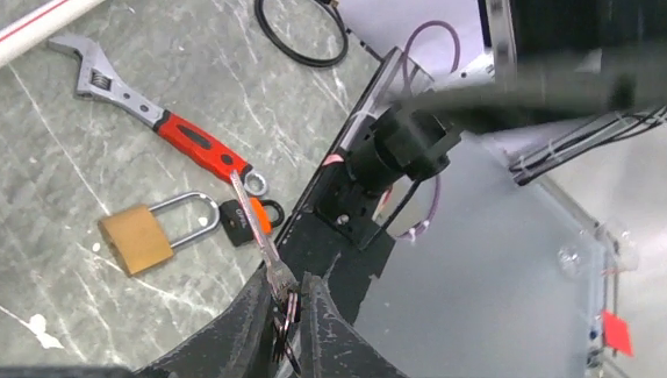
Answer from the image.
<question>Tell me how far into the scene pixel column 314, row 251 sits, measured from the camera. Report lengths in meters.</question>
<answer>0.553 m</answer>
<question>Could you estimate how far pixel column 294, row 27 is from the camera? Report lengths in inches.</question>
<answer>28.4 in</answer>
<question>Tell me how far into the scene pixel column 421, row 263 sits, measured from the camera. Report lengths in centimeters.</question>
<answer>64.5 cm</answer>
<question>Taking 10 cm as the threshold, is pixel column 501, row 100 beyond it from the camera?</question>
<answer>yes</answer>
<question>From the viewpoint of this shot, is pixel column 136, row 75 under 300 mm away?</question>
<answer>no</answer>
